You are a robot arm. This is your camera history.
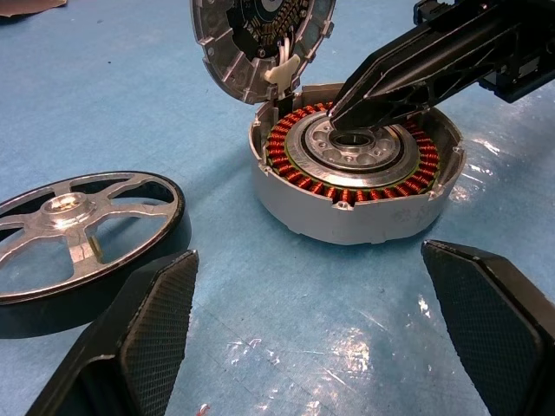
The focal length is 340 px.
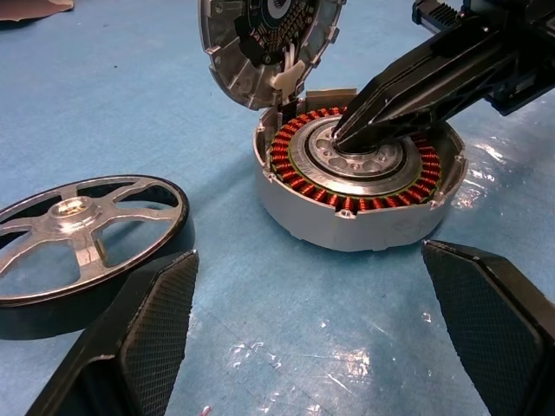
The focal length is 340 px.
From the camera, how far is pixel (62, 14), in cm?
About 31.9cm
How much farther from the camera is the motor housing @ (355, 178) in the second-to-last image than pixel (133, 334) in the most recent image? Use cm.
6.9cm
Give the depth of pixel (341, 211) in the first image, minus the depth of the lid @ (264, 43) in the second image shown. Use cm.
-2.2cm
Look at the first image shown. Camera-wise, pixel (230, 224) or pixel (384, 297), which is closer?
Pixel (384, 297)
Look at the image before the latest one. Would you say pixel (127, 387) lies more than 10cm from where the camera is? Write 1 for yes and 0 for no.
0
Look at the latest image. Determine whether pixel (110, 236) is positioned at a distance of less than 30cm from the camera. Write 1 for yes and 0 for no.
1
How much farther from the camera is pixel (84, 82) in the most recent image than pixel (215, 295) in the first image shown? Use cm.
11.0cm
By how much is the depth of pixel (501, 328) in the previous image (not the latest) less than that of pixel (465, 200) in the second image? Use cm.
9.9cm
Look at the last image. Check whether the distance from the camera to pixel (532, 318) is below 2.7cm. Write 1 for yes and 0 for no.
0
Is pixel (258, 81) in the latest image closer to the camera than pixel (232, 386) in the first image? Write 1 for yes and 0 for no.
0
